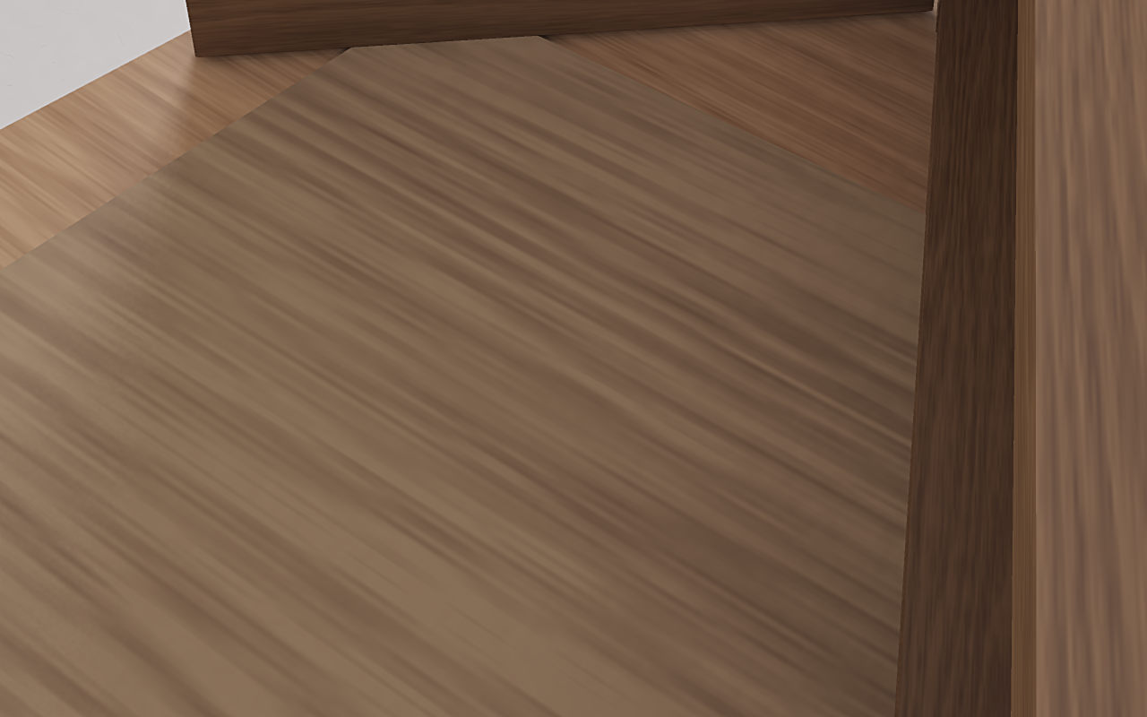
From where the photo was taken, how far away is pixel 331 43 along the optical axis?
62.8 centimetres

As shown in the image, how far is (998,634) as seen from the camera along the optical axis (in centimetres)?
43.3

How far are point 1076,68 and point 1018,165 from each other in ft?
0.054

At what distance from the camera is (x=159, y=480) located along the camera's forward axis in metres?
0.491

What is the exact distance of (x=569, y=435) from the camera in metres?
0.501

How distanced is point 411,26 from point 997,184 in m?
0.198

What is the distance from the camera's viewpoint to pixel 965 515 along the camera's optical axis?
458 millimetres

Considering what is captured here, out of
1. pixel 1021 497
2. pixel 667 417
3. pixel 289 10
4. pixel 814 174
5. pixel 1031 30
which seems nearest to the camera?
pixel 1021 497

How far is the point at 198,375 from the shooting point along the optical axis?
51.9 centimetres

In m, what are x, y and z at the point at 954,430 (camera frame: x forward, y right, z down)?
(0.479, 0.094, 0.018)

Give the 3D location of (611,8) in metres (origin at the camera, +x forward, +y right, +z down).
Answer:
(0.629, 0.012, -0.114)

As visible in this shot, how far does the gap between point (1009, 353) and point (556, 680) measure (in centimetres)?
14.9

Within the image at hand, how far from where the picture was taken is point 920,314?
1.727 ft

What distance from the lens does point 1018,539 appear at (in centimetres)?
21.1

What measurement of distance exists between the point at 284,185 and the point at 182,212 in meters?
0.031

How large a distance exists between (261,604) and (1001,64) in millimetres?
286

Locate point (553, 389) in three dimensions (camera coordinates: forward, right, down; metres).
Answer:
(0.513, -0.005, 0.008)

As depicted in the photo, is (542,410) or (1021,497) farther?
(542,410)

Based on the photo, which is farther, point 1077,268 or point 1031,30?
point 1031,30

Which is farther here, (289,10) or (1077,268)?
(289,10)

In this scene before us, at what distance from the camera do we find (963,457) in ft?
1.550

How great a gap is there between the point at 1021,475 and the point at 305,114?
0.421 m

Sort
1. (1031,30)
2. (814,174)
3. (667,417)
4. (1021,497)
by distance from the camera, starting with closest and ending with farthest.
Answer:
(1021,497)
(1031,30)
(667,417)
(814,174)
